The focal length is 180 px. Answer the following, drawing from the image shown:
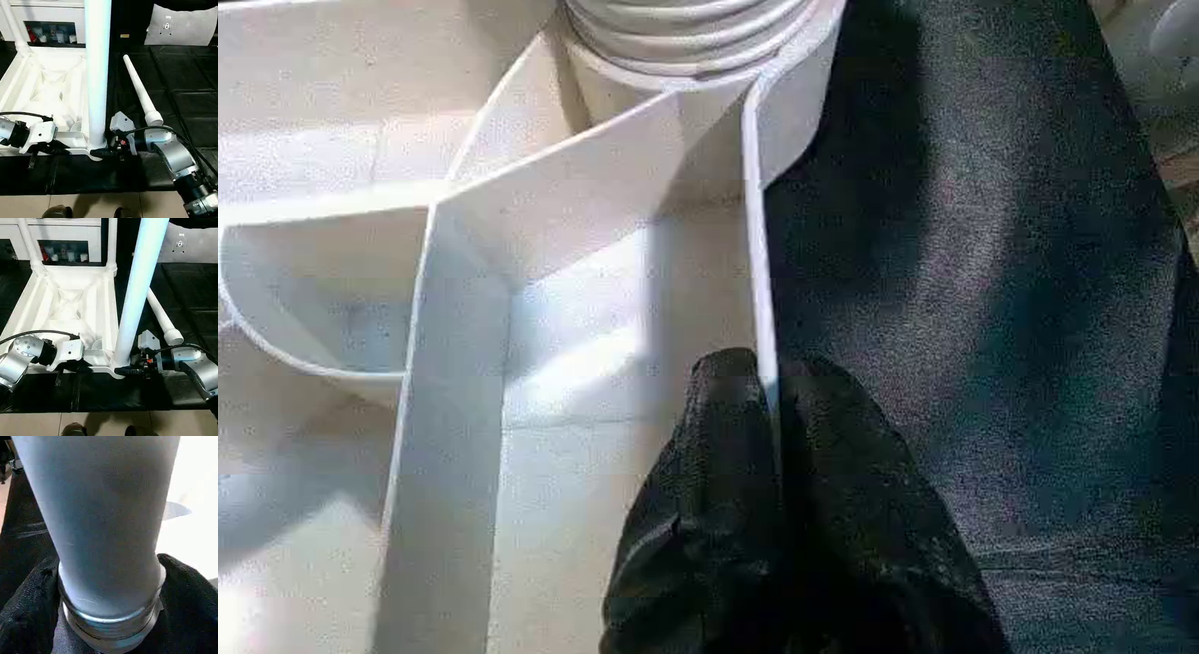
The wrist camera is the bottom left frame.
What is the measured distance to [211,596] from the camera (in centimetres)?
6.8

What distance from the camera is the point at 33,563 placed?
0.575ft

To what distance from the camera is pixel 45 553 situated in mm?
183

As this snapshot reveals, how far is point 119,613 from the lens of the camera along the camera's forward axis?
8.0cm
